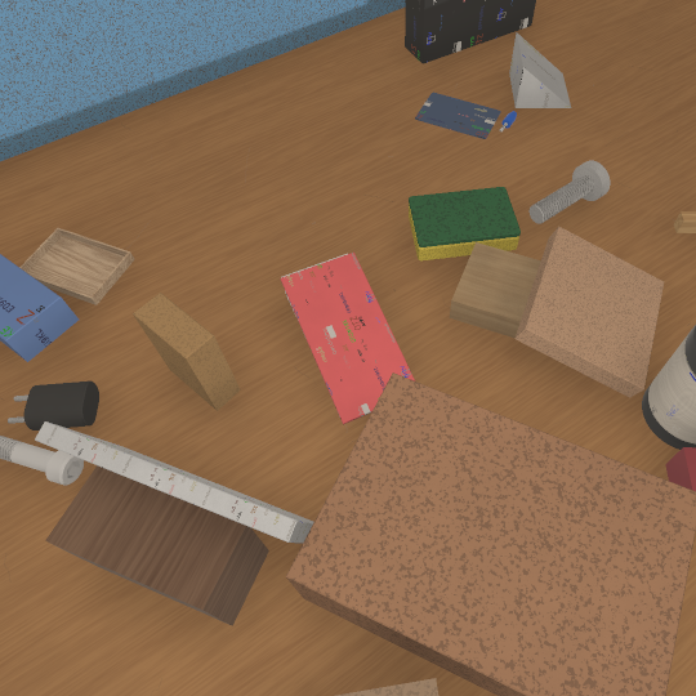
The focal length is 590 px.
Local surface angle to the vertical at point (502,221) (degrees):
90
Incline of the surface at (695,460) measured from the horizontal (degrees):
0
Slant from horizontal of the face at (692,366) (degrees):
90
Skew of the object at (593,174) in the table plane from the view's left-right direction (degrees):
35
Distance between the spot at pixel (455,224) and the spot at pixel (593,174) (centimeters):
15
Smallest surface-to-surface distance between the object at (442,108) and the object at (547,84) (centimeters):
2
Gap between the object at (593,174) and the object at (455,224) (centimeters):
2
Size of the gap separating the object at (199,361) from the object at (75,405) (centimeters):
6
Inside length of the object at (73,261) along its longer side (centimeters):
8
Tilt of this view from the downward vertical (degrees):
32
